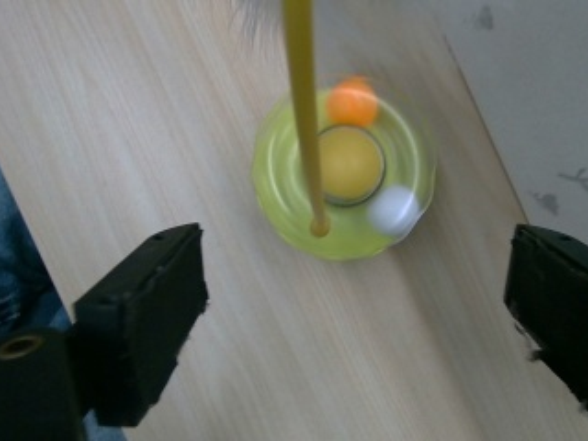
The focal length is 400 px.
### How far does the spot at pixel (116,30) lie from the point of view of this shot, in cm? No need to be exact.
about 24 cm

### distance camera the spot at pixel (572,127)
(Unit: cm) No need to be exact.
about 16 cm

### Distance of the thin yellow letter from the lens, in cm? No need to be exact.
This image doesn't seem to have a thin yellow letter in it.

